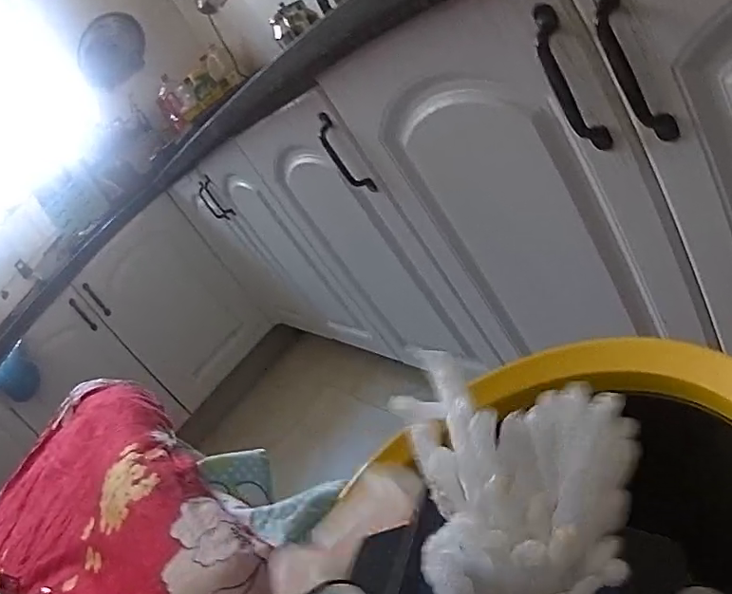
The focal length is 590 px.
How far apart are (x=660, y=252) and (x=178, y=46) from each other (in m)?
2.242

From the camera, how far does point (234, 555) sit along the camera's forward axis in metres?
0.266

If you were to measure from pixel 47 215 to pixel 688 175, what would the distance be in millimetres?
2251

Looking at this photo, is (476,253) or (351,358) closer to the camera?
(476,253)

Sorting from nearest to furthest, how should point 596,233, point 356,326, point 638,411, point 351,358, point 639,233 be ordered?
point 638,411, point 639,233, point 596,233, point 356,326, point 351,358

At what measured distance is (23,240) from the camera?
2002mm

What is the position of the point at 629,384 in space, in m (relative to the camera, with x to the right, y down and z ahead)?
(0.128, 0.043, 0.263)

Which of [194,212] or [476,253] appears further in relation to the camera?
[194,212]

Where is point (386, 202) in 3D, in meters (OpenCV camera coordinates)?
(0.025, -0.125, 0.773)

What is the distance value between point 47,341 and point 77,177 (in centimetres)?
77.3

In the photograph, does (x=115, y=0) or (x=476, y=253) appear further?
(x=115, y=0)

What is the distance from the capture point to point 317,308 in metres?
1.438

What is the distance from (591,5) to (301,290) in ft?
3.778

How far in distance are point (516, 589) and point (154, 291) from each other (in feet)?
5.962

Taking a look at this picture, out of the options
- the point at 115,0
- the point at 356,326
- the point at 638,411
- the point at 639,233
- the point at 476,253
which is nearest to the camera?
the point at 638,411

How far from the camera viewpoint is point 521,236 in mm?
596

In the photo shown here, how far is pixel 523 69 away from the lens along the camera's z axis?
16.98 inches

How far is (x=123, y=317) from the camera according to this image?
5.613 ft

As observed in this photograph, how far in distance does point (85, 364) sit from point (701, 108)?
1749mm

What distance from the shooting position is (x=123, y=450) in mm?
422

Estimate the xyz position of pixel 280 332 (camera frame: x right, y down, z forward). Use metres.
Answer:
(-0.286, 0.113, 1.924)

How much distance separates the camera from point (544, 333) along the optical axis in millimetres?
709

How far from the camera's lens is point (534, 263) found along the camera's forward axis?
0.614 metres
